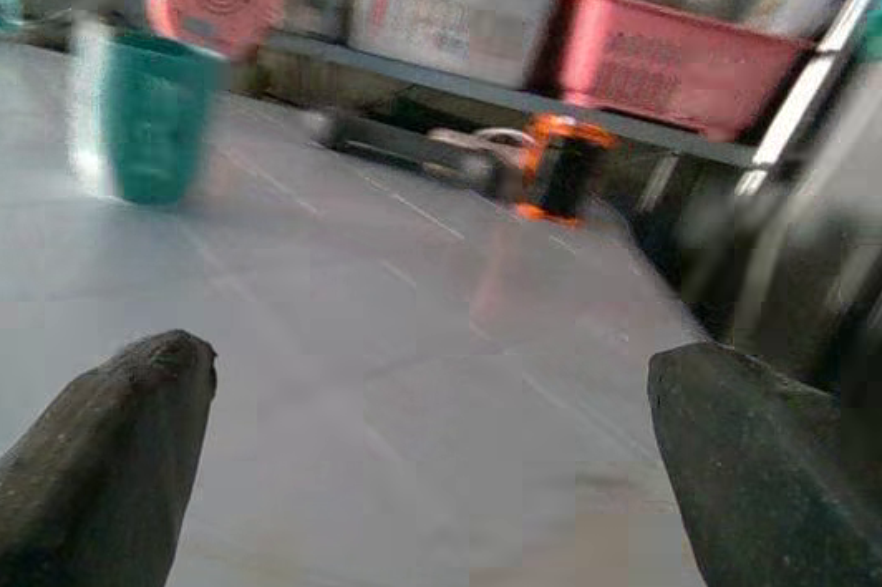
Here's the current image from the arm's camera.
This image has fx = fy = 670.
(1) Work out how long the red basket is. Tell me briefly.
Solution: I'd put the red basket at 10.3 inches.
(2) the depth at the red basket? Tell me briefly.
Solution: It's 30.3 inches away.
